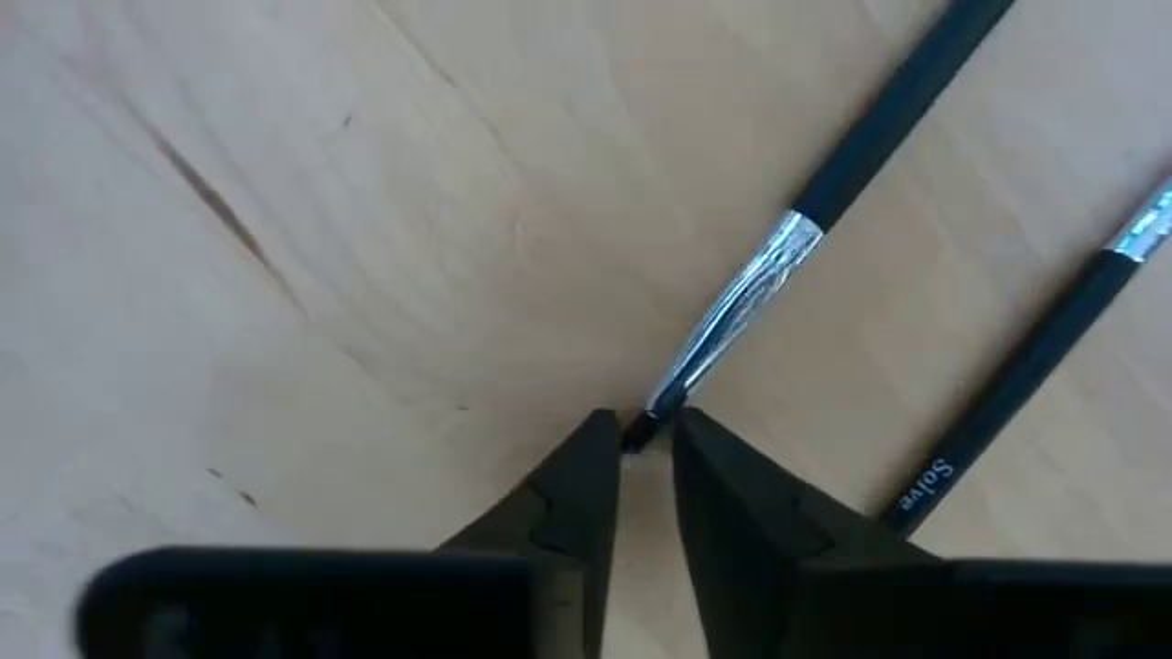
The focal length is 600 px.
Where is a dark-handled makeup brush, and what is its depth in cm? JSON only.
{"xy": [954, 37], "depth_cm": 8.8}
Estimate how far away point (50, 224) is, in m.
0.089
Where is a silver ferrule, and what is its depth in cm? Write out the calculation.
Pixel: (795, 237)
Edges: (653, 414), (808, 219)
Span in pixels = √((808 − 653)² + (414 − 219)²) = 249 px
True span ≈ 4.0 cm
Depth = focal length × true span / span in pixels = 600 × 4.0 / 249 = 9.6 cm
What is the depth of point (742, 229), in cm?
9.2
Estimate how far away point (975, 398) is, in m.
0.100
